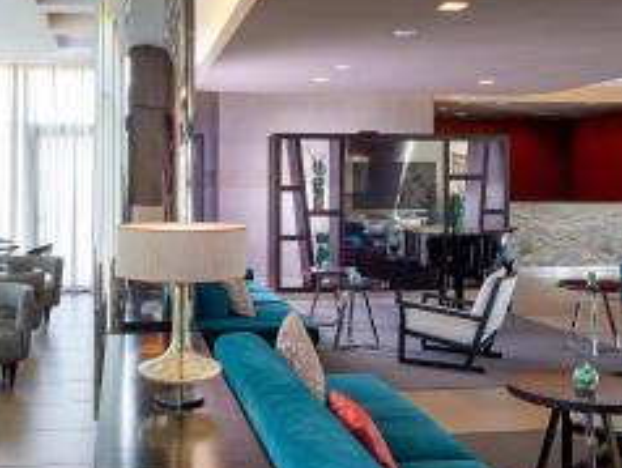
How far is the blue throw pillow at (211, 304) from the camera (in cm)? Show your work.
Edge pixels: (211, 282), (211, 319)
Actual size ≈ 28.1 cm
Size in pixels = 319 - 282 = 37 px
Focal length ≈ 800 px
Distance from the camera = focal length × actual size / size in pixels = 800 × 28.1 / 37 = 607.6 cm
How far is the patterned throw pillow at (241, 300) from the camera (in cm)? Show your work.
Edge pixels: (234, 278), (245, 316)
Actual size ≈ 30.5 cm
Size in pixels = √((245 - 234)² + (316 - 278)²) = 40 px
Distance from the camera = focal length × actual size / size in pixels = 800 × 30.5 / 40 = 610.0 cm
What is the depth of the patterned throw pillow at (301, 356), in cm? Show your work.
Edge pixels: (285, 316), (325, 401)
Actual size ≈ 39.0 cm
Size in pixels = √((325 - 285)² + (401 - 316)²) = 94 px
Distance from the camera = focal length × actual size / size in pixels = 800 × 39.0 / 94 = 331.9 cm
